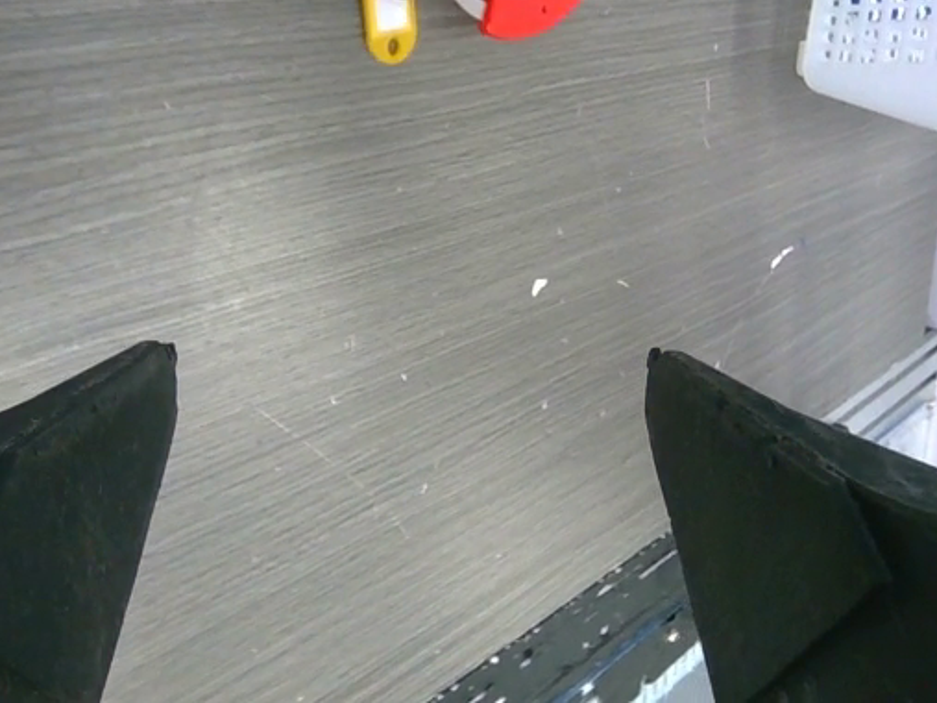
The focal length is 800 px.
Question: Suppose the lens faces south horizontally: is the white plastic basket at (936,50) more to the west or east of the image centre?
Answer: West.

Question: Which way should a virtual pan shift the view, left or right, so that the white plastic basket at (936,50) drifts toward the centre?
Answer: Right.

